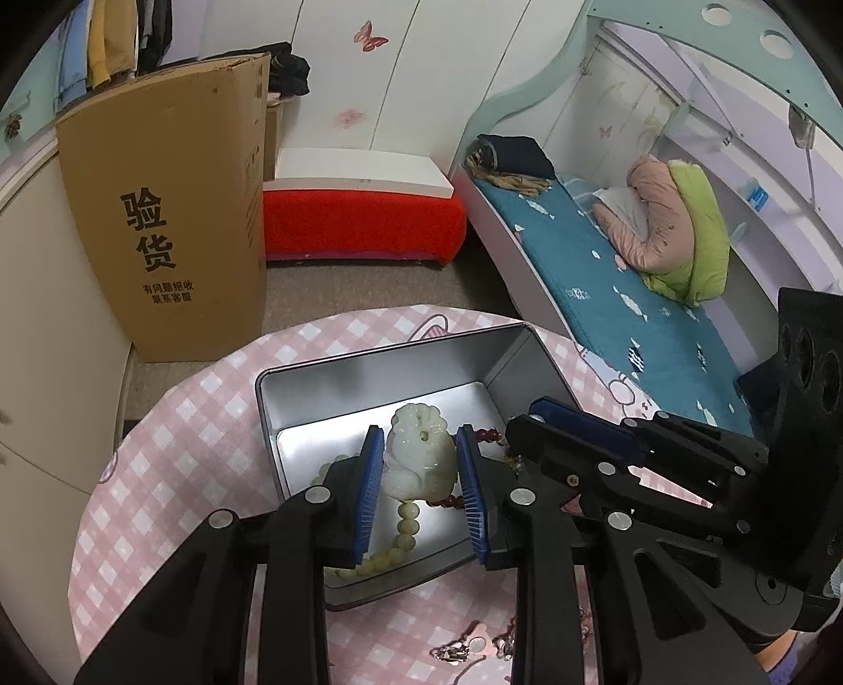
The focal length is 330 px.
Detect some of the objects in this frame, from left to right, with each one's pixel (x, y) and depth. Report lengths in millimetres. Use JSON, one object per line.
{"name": "white board", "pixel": [297, 168], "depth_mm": 937}
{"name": "red cloth", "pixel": [299, 224], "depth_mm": 1000}
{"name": "gray metal tray", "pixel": [312, 414], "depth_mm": 168}
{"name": "folded black clothing", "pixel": [523, 156], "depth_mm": 1097}
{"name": "bed", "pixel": [672, 350], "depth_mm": 904}

